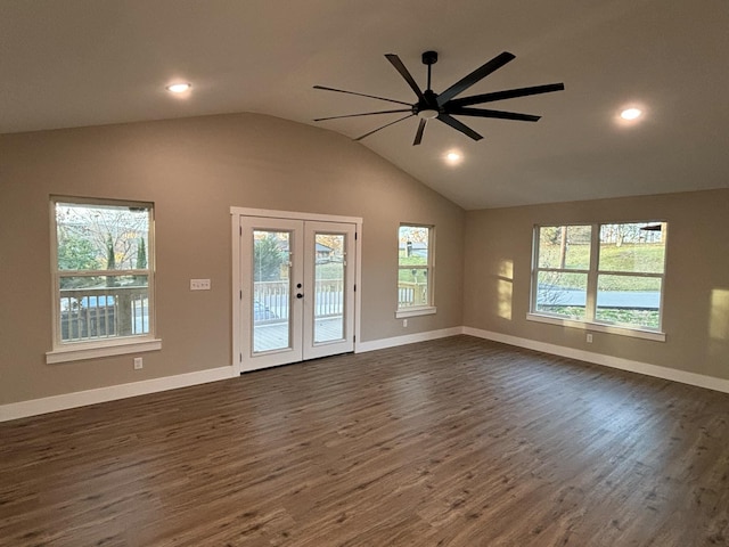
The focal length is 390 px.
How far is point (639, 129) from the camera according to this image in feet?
12.5

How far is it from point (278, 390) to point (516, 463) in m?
2.53

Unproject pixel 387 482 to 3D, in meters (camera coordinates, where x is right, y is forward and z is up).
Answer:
(0.16, 2.61, -1.41)

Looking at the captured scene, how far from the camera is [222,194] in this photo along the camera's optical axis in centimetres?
457

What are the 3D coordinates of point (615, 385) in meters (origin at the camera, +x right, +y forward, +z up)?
(2.99, 4.62, -1.34)

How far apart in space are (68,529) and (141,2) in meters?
2.72

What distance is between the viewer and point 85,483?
2561 mm

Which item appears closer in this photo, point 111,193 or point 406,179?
point 111,193

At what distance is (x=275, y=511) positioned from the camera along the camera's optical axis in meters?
2.31

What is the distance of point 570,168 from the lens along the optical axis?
4906mm

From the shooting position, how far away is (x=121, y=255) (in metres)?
4.07

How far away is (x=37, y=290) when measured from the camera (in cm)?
356

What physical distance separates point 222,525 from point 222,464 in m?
0.67

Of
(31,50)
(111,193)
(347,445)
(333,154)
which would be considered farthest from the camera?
(333,154)

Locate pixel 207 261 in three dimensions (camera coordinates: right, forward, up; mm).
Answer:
(-1815, 4500, 139)

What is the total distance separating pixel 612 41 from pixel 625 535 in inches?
126

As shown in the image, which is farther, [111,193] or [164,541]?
[111,193]

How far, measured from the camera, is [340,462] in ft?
9.40

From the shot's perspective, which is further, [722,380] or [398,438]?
[722,380]

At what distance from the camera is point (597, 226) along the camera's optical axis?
18.3 ft

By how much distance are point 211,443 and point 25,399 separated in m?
1.93

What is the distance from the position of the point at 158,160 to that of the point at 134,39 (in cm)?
227

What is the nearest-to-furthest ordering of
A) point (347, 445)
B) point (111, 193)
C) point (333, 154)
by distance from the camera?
point (347, 445), point (111, 193), point (333, 154)
